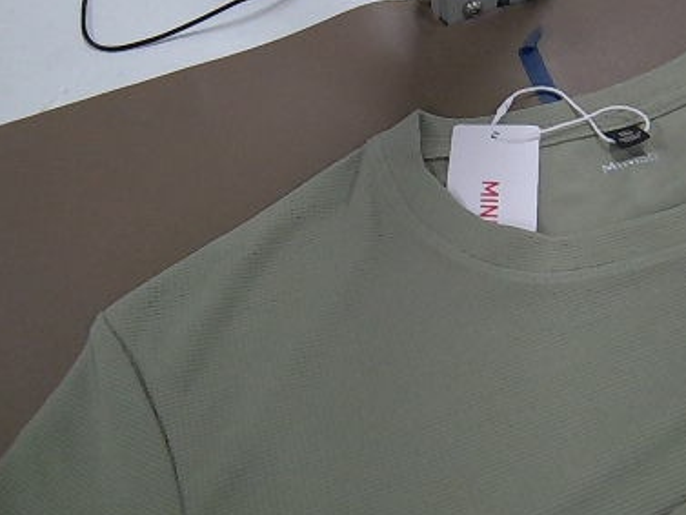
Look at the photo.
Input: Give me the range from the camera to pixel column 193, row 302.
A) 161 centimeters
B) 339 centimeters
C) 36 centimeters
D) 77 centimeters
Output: C
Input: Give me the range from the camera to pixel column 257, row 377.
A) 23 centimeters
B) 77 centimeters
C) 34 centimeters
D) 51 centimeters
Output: C
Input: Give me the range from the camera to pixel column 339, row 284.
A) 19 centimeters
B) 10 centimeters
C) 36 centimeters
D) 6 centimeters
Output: C
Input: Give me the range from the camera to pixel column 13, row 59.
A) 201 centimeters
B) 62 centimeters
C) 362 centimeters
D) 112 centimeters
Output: B
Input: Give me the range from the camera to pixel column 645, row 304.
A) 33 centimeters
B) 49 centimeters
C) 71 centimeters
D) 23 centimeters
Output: A
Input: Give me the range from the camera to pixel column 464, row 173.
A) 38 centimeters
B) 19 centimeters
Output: A
